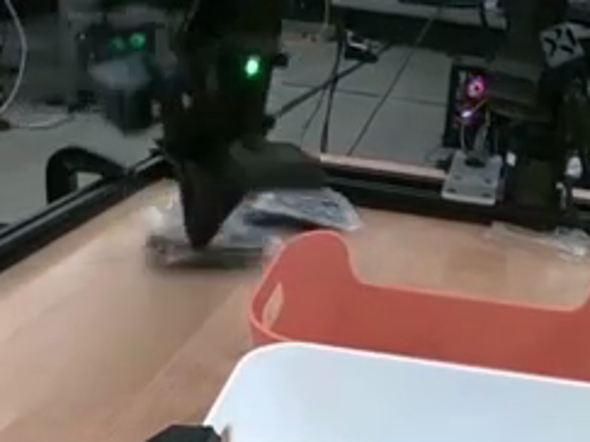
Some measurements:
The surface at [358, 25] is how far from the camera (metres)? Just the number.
1.357
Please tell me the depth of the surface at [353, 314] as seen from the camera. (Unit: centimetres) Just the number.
45.8
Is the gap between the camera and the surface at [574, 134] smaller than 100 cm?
yes
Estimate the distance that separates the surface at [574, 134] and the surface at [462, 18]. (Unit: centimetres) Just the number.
60.3
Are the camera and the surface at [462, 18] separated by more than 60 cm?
yes
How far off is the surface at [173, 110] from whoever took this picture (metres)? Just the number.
0.509
